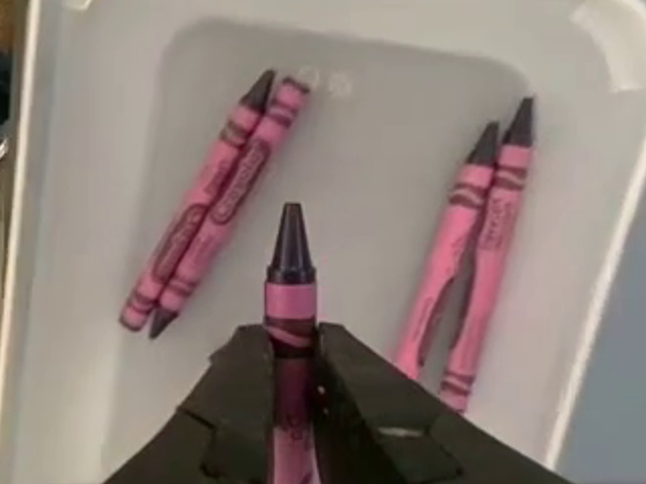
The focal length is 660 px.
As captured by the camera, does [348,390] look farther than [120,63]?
No

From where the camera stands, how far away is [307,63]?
194mm

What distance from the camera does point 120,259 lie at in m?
0.204

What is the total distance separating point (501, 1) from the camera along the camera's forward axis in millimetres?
188

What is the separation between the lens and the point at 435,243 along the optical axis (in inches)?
7.65

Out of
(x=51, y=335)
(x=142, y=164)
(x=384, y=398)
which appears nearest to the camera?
(x=384, y=398)

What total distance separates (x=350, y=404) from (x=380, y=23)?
139 mm

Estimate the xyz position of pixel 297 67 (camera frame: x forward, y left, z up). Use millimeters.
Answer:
(194, 8, 51)

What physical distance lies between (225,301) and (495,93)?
98 mm

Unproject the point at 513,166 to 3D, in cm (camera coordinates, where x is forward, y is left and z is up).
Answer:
(18.9, -5.1, 2.0)

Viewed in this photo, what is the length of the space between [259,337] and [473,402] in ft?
0.397

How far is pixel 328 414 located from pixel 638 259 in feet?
0.446

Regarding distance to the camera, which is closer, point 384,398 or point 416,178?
point 384,398

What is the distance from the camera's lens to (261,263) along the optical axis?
20.1 centimetres

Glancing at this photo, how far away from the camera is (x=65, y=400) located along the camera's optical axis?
19.6 centimetres

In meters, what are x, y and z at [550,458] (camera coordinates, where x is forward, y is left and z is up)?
(0.202, -0.066, -0.064)

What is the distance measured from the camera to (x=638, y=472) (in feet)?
0.661

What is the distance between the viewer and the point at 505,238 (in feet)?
0.632

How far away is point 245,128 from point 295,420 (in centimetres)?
11.7

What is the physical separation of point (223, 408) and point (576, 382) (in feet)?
0.491

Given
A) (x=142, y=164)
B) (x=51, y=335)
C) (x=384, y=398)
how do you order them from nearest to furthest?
(x=384, y=398), (x=51, y=335), (x=142, y=164)

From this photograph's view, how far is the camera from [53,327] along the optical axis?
18.1 cm

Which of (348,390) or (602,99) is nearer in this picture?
(348,390)
